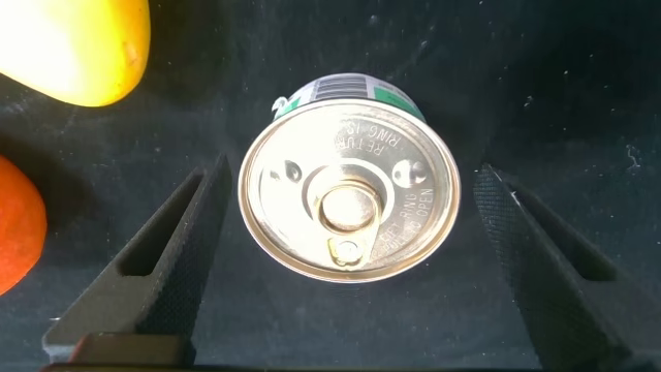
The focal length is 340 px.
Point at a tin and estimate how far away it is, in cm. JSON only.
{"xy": [349, 187], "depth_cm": 9.2}
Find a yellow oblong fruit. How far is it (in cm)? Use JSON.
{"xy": [74, 41], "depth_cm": 8.0}
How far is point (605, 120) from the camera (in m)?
0.113
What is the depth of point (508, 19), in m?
0.099
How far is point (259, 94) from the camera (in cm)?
11.7
